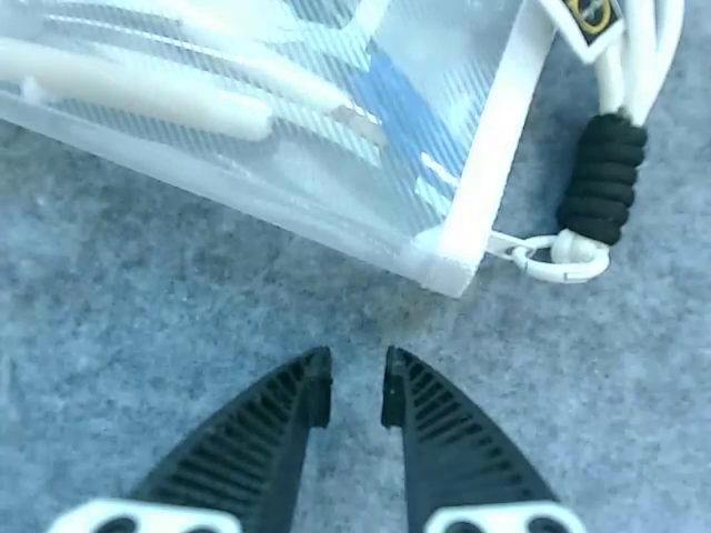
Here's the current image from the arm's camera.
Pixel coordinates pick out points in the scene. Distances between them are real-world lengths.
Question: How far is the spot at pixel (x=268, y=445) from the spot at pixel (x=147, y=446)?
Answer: 6.2 cm

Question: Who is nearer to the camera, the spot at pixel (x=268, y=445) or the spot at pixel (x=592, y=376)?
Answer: the spot at pixel (x=268, y=445)

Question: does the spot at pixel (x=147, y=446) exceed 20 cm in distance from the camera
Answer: no

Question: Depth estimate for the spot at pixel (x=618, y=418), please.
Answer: 13.6 cm

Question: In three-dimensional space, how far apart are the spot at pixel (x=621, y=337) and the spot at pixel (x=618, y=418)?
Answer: 2.2 cm

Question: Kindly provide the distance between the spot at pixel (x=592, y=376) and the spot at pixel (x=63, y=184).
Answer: 16.1 cm

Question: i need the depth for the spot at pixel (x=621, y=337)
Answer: 14.0 cm

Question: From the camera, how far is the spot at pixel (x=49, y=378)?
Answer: 14.0 cm

